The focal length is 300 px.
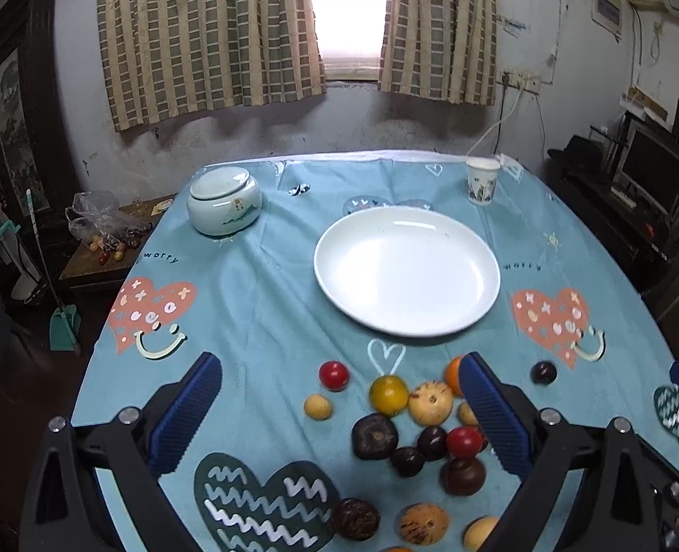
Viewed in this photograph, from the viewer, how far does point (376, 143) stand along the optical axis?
111.2cm

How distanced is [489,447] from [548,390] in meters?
0.109

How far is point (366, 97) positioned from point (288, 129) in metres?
0.328

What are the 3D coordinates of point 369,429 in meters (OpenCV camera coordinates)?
(0.027, 0.138, 0.241)

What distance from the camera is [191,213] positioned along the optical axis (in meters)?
0.443

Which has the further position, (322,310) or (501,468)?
(322,310)

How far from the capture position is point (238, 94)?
0.845m

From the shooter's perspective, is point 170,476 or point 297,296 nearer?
point 170,476

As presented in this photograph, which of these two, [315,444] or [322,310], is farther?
[322,310]

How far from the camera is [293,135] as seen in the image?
3.491 ft

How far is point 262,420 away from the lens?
26.1 cm

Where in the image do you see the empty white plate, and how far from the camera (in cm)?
(407, 270), 40.4 cm

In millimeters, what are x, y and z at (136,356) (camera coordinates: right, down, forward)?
(-255, 102, 297)

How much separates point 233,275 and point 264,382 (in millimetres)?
173

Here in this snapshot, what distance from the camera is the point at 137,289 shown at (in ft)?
1.212

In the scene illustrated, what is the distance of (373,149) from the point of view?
3.714 feet

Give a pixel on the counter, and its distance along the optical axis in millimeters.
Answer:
(262, 302), 368 millimeters

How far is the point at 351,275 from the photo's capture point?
398mm

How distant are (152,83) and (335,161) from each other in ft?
2.622
